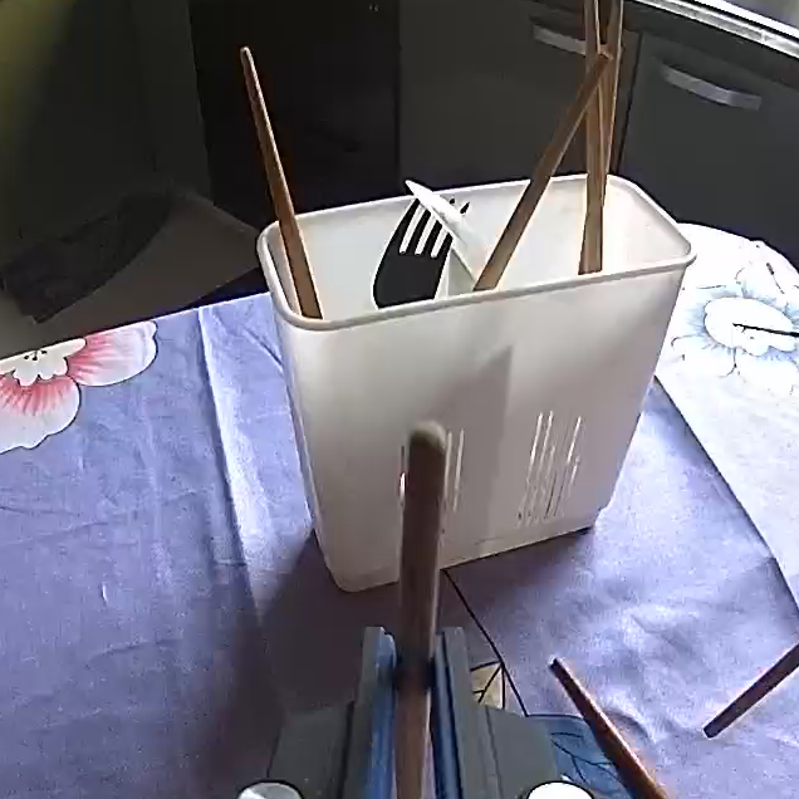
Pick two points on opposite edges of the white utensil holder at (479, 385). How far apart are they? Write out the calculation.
Real span ≈ 13.9 cm
Edge pixels: (291, 413), (669, 316)
Apparent span = sqrt((669 - 291)^2 + (413 - 316)^2) = 390 px
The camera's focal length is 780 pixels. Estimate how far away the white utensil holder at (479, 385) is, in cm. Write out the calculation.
Depth = focal length * real span / apparent span = 780 * 13.9 / 390 = 27.8 cm
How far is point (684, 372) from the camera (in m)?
0.45
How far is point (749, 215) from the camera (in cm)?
84.3
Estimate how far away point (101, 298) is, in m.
1.68
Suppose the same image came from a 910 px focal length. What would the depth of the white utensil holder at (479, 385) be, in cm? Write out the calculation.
Depth = focal length * real span / apparent span = 910 * 13.9 / 390 = 32.4 cm
